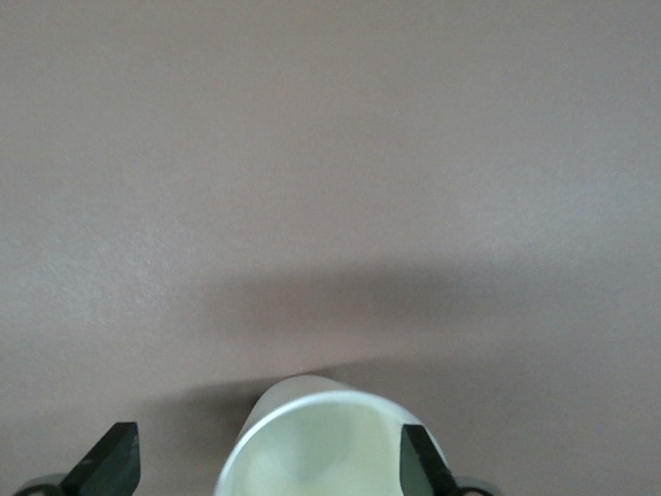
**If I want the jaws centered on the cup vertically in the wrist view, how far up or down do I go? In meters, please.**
Down by 0.041 meters

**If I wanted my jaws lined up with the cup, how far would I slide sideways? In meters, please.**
Right by 0.017 meters

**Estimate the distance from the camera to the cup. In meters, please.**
0.216 meters

